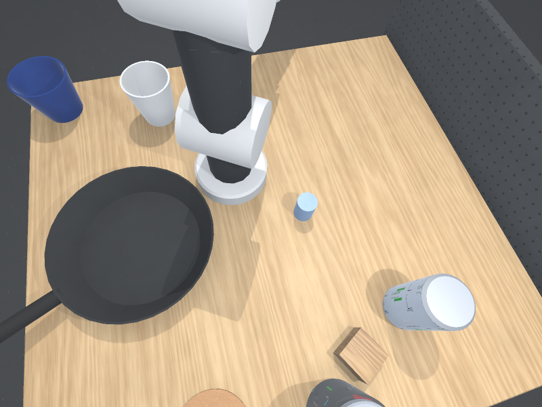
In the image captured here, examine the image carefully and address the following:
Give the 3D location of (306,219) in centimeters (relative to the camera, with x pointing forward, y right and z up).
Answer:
(50.3, 6.1, -2.7)

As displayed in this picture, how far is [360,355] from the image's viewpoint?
1.326 ft

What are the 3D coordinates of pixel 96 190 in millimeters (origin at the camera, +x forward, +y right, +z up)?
(475, -281, 20)

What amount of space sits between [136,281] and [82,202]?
0.500 feet

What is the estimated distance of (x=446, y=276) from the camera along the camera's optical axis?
363mm

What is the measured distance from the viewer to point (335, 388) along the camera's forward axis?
14.13 inches

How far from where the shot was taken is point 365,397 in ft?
1.04

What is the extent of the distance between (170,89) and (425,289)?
495mm

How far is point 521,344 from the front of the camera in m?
0.45

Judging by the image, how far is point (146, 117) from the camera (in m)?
0.54

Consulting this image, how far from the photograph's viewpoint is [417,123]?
1.995 ft

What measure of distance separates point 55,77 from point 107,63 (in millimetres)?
1145

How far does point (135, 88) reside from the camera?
1.741 ft

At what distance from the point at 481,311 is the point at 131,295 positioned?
1.791 feet

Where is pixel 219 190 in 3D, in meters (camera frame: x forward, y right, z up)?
(0.485, -0.085, 0.022)

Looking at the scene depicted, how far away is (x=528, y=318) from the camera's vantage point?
18.47 inches

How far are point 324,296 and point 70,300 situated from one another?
1.195ft

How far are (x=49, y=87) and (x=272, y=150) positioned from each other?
0.43 meters

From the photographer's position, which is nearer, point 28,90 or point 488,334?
point 488,334

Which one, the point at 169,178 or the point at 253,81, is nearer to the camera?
the point at 169,178

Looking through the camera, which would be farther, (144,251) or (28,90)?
(28,90)
